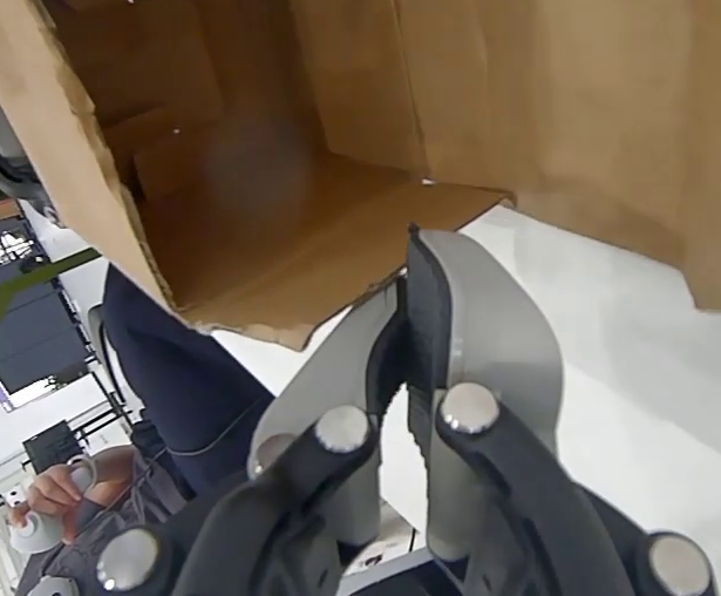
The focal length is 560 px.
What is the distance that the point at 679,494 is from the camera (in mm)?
146

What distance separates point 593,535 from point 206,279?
0.348 feet

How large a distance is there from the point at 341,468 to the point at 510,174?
0.281 feet

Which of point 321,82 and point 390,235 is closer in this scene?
point 390,235

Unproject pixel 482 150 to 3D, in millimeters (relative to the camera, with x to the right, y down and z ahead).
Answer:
(29, -37, 136)

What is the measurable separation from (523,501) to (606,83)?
8.0cm

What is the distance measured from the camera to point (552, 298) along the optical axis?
0.484 feet

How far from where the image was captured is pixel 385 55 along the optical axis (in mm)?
144

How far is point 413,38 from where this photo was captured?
134mm

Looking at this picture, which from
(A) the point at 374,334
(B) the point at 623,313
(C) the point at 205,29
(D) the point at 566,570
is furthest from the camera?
(C) the point at 205,29

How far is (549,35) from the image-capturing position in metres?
0.106

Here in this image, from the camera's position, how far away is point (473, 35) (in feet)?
0.396

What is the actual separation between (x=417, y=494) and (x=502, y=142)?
23.4 cm

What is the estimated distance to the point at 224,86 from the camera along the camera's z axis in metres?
0.164

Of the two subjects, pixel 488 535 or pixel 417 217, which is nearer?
pixel 488 535

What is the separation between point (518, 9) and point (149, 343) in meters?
0.658

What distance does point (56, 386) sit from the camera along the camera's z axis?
6.108 metres

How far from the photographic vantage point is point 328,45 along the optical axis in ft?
0.517

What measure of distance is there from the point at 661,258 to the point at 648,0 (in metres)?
0.051

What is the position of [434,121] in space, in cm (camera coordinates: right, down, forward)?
(1.8, -4.7, 14.4)

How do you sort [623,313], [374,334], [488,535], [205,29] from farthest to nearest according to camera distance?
[205,29]
[623,313]
[374,334]
[488,535]

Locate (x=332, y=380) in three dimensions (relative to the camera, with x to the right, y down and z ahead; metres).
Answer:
(-0.006, 0.014, 0.098)

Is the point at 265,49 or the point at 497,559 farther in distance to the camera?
the point at 265,49
